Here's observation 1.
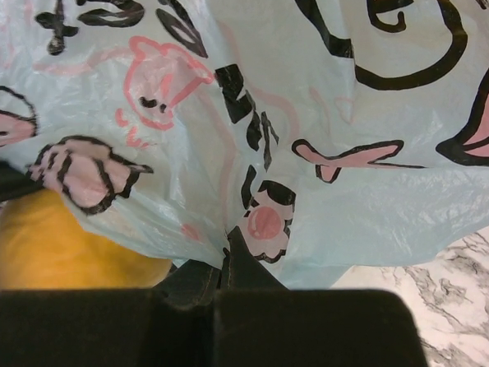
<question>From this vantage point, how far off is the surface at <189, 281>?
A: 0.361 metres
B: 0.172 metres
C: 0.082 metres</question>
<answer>C</answer>
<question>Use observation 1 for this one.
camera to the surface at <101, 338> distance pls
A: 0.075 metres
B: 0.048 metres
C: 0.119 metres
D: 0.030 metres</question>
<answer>D</answer>
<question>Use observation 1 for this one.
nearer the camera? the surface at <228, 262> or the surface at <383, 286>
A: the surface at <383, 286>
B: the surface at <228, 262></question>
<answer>B</answer>
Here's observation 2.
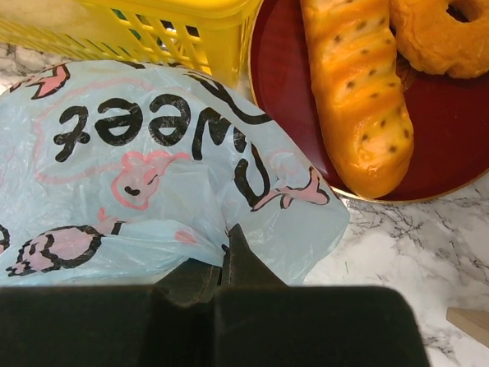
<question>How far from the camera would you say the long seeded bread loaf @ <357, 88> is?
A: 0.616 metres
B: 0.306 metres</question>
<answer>B</answer>
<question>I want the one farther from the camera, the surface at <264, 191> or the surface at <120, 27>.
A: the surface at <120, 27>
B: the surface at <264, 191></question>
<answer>A</answer>
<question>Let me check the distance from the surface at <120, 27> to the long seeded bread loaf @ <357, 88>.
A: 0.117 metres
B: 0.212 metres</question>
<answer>B</answer>
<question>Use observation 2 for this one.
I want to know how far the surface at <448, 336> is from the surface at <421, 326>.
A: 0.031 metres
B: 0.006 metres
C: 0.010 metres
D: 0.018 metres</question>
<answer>A</answer>
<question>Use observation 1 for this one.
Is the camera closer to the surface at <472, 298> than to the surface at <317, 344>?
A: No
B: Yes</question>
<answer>A</answer>
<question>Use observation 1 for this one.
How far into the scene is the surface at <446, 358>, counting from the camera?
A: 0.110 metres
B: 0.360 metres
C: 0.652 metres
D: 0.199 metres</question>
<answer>B</answer>
